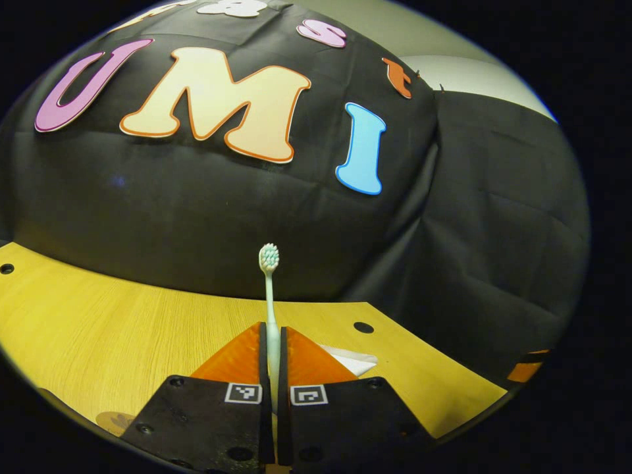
Distance of the surface at <143, 253> from camera < 10 cm?

no

Distance of the surface at <345, 190> from camera < 20 cm?

no

Distance of the surface at <324, 224> from camera < 100 cm?

yes

